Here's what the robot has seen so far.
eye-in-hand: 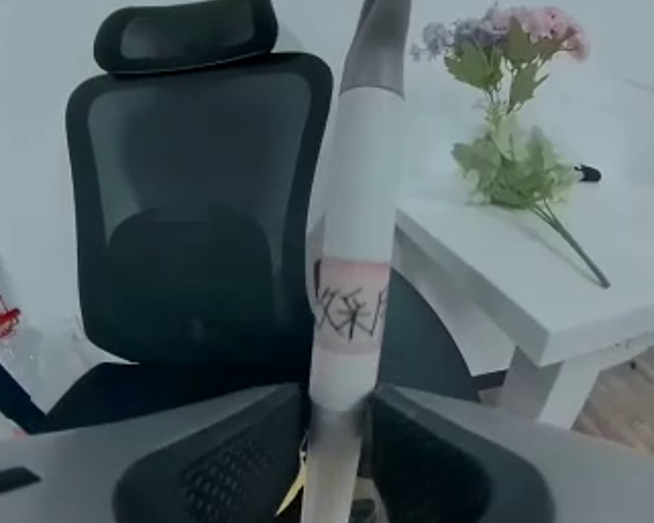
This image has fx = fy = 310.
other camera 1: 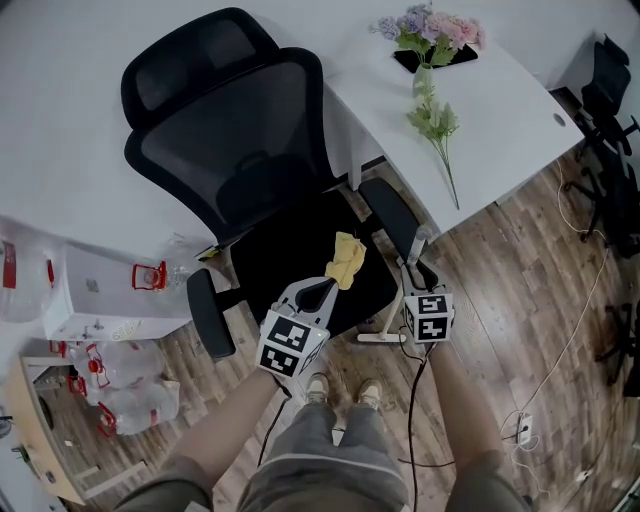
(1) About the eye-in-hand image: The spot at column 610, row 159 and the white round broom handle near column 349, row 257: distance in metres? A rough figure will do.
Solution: 1.05 m
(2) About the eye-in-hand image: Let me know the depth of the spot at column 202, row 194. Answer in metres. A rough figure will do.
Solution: 0.51 m
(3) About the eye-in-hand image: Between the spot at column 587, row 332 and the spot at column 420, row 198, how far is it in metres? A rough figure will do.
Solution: 0.31 m
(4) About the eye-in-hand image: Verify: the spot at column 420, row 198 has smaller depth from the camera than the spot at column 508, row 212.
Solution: no
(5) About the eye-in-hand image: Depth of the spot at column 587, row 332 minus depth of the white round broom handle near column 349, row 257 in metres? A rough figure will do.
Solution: 0.03 m
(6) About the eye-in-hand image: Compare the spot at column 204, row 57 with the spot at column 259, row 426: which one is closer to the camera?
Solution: the spot at column 259, row 426
